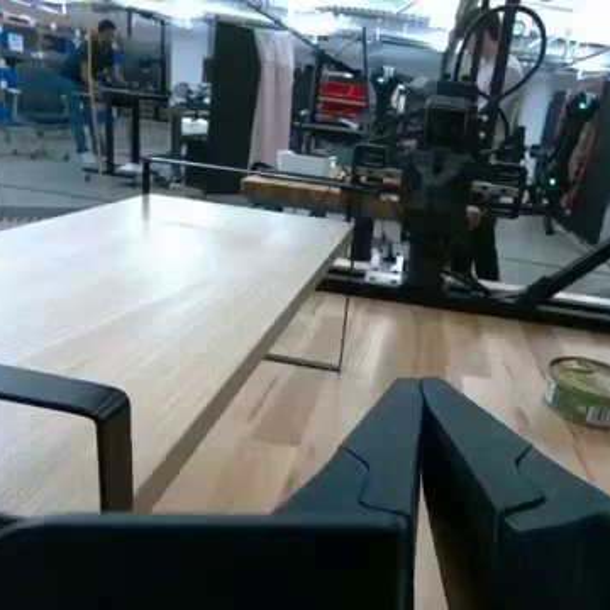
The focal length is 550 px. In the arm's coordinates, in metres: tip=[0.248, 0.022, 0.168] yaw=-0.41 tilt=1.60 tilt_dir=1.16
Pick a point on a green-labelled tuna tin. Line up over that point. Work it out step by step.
Green-labelled tuna tin: at (593, 392)
Where the gripper would land: (395, 579)
Gap right in the image ≈ 0.206 m
Gap up in the image ≈ 0.348 m
Image right, in the arm's axes = (cos(yaw), sin(yaw)) = (cos(-0.41), sin(-0.41)) = (0.917, -0.399)
Image up, in the arm's axes = (-sin(yaw), cos(yaw)) = (0.399, 0.917)
Move = gap right × image right + gap up × image up = 0.206 × (0.917, -0.399) + 0.348 × (0.399, 0.917) = (0.328, 0.237) m
Goal = tip + move = (0.248, 0.022) + (0.328, 0.237) = (0.576, 0.259) m
Length of the move = √(0.328² + 0.237²) = 0.405 m
Lined up before moving (within 0.02 m)? 0.405 ≥ 0.02, so no
